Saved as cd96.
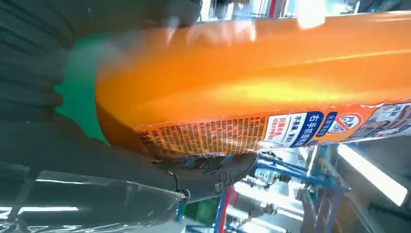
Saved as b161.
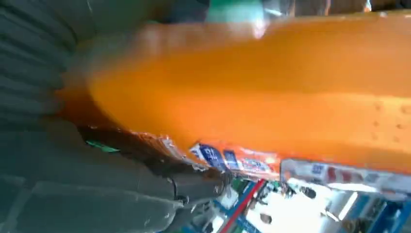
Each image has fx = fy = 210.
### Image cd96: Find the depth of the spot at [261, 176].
10.6 feet

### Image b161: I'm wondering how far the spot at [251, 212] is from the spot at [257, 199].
1.1 feet

